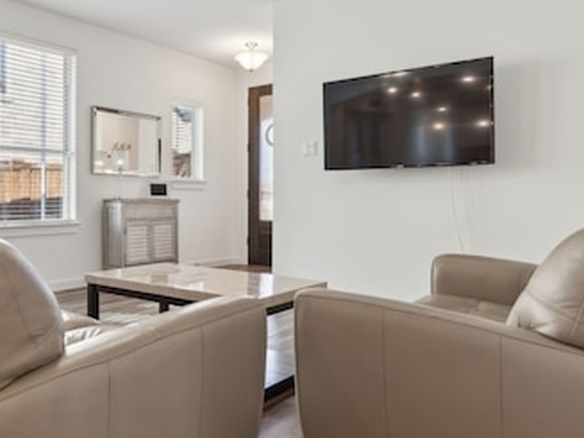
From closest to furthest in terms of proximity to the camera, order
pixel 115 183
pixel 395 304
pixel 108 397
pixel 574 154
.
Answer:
pixel 108 397 < pixel 395 304 < pixel 574 154 < pixel 115 183

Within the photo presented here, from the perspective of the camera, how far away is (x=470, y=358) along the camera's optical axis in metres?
1.45

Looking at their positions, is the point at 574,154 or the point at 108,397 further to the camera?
the point at 574,154

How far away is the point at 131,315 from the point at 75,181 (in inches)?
74.5

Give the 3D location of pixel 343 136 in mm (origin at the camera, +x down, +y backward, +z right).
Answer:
(-653, -4397, 382)

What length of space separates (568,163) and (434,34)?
126 cm

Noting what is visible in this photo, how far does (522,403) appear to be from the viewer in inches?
55.6

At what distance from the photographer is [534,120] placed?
12.6 ft

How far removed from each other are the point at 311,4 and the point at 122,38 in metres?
2.19

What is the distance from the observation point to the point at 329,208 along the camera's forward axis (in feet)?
15.4

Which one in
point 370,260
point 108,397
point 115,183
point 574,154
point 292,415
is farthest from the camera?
point 115,183

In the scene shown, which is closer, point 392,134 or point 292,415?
point 292,415

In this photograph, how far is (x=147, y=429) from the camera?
4.11ft

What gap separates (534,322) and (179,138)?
5.55 m

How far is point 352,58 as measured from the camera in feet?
14.7

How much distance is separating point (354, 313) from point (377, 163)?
2.78 meters

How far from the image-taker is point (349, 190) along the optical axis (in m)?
4.58

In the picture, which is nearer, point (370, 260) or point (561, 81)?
point (561, 81)

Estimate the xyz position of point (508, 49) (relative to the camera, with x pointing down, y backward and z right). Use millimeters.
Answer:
(-1149, -3903, 1416)

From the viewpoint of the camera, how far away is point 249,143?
7284 mm

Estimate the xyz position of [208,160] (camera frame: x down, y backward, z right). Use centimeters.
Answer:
(-75, -685, -109)

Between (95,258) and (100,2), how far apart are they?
248 cm

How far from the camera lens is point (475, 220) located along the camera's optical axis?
407 centimetres
